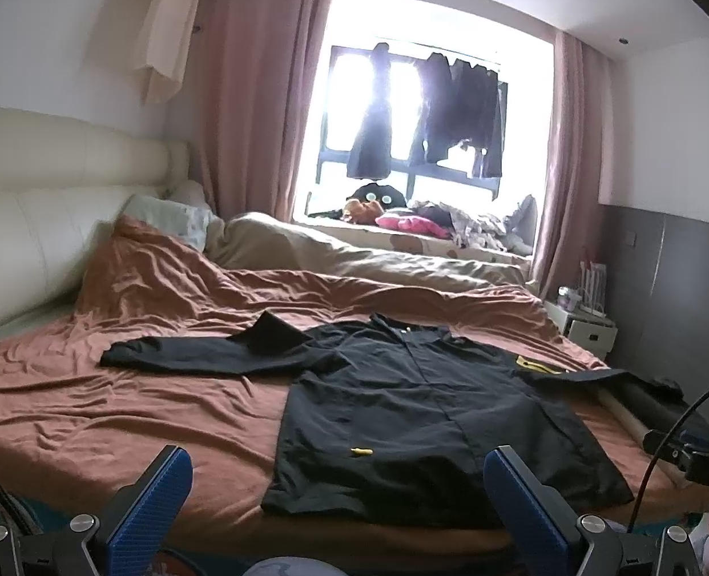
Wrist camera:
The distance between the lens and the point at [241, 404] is 20.7 in.
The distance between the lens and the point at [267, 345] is 29.1 in.
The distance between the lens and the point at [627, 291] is 62.7 in.
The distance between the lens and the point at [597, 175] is 70.6 in.
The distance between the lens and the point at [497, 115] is 80.1 in.
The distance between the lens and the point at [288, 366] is 25.8 in.
